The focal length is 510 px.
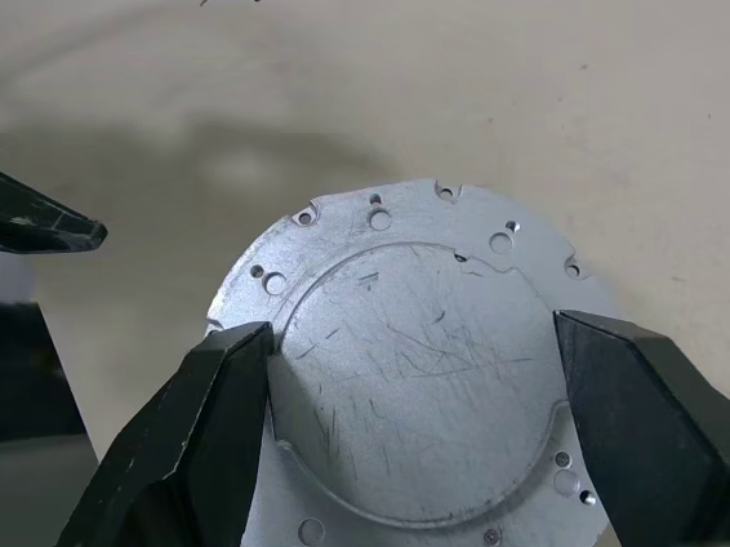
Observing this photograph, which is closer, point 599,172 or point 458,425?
point 458,425

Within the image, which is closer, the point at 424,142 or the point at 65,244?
the point at 65,244

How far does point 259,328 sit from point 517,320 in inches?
1.98

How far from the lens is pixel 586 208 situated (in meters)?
0.151

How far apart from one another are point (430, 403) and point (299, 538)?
3.4 cm

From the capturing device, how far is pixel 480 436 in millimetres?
92

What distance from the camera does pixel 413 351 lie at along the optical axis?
3.84 inches

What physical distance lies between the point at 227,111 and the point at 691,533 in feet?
0.571

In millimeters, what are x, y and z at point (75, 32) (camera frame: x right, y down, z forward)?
(-119, -99, 202)

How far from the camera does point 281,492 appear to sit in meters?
0.091

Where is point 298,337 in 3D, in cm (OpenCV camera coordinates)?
(-1.3, 1.3, 9.9)

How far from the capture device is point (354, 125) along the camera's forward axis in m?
0.173

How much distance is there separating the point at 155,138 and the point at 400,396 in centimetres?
13.7

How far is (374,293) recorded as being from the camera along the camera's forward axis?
0.333 ft

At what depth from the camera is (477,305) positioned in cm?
10.1

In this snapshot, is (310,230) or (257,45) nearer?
(310,230)

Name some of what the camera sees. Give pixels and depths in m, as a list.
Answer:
- lid (410, 392): 0.095 m

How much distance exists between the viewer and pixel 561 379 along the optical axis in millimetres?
96
